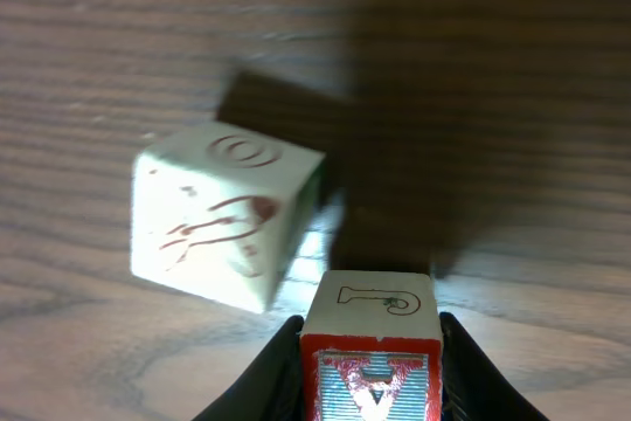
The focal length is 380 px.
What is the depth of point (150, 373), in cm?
13.7
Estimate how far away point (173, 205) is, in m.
0.075
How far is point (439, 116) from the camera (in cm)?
9.0
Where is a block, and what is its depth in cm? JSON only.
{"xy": [227, 181], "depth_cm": 7.3}
